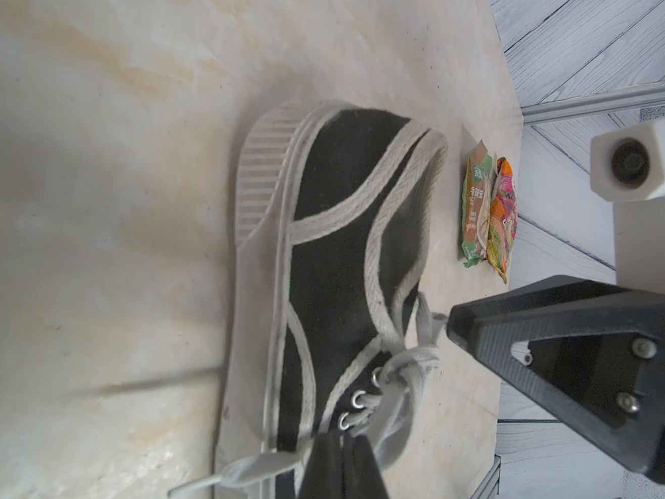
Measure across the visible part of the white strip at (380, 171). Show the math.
True size: about 6.8 cm
Opposite edges: (298, 243), (429, 129)
Size in pixels = sqrt((429 - 298)^2 + (243 - 129)^2) = 174 px
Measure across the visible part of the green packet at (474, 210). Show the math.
True size: about 15.2 cm
Opposite edges: (470, 266), (481, 143)
Size in pixels = sqrt((481 - 470)^2 + (266 - 143)^2) = 123 px
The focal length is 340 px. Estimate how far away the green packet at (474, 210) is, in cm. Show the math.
Depth = focal length * true size / size in pixels = 340 * 15.2 / 123 = 42.0 cm
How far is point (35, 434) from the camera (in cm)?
10.4
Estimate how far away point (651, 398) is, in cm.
12.5
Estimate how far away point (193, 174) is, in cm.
14.1
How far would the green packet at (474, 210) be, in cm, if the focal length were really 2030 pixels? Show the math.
Depth = focal length * true size / size in pixels = 2030 * 15.2 / 123 = 250.9 cm
